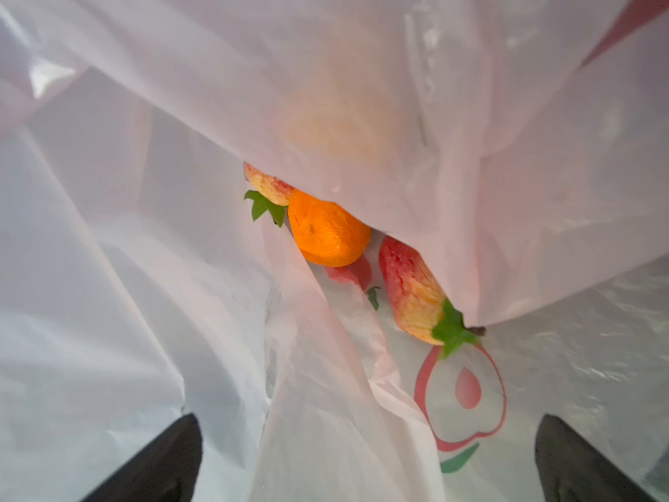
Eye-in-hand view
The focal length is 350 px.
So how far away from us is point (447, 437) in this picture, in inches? 8.2 inches.
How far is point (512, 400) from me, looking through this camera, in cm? 19.4 centimeters.
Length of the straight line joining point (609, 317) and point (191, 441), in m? 0.167 meters.
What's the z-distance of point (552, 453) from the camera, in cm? 8.1 centimeters.
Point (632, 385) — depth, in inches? 5.6 inches.
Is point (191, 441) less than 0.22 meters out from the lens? Yes.
